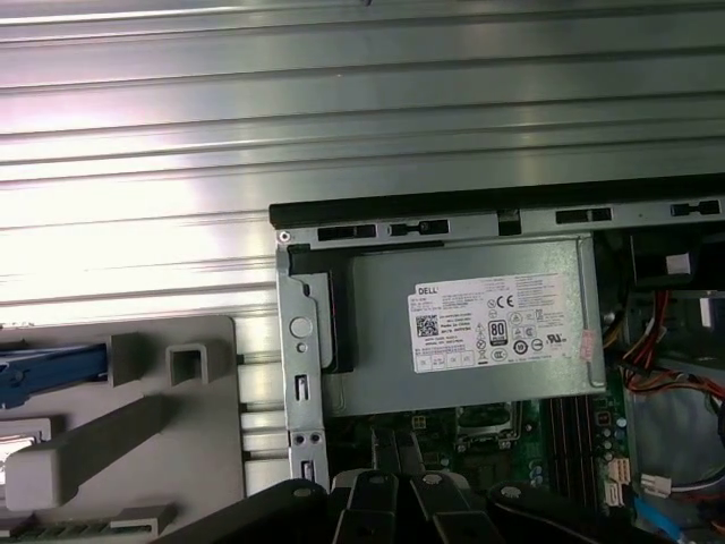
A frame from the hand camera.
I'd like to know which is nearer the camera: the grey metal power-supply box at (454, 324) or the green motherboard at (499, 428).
the grey metal power-supply box
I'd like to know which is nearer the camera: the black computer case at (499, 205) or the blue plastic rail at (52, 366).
the black computer case
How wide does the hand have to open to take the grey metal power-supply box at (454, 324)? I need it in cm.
I'd put it at 7.7 centimetres.
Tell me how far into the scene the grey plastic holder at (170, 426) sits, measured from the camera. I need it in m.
Approximately 0.362 metres.
